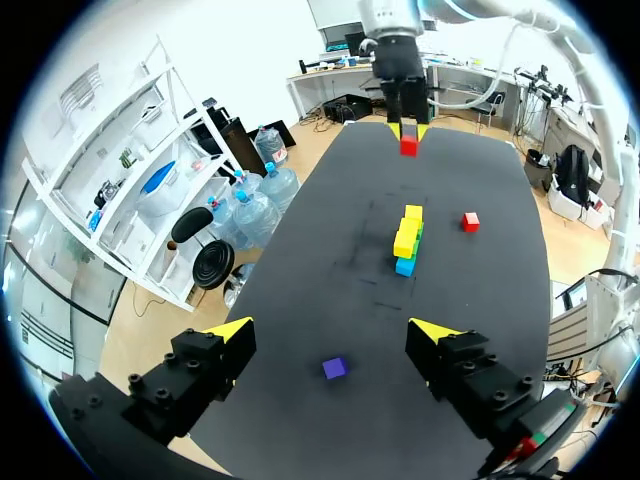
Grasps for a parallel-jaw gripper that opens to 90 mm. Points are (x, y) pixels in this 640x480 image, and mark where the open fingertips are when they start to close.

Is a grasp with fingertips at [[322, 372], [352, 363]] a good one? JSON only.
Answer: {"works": true}

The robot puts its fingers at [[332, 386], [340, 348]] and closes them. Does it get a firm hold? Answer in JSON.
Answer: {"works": true}

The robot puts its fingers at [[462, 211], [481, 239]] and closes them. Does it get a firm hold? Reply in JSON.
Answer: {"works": true}

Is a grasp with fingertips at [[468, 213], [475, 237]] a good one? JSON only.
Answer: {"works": true}

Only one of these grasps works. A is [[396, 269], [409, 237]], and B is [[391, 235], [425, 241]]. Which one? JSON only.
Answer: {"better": "B", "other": "finger_hits_object"}

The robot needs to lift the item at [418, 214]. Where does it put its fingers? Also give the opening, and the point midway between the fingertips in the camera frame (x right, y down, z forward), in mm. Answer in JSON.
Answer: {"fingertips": [[394, 233], [425, 240]], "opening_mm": 57, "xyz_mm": [141, -13, 353]}

